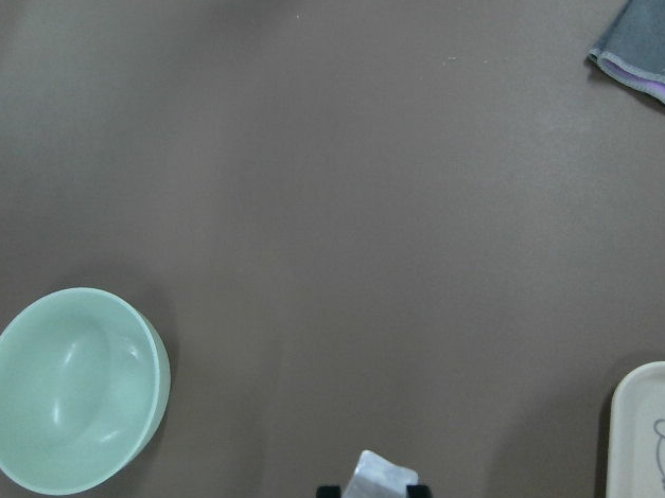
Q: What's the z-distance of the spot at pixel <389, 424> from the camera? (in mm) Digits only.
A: 343
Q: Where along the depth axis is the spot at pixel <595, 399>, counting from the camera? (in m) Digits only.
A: 0.327
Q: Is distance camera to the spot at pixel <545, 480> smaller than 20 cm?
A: no
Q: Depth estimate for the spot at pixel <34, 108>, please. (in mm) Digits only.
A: 470
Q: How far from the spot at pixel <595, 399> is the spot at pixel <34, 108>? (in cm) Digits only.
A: 53.8
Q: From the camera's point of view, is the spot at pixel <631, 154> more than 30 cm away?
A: yes
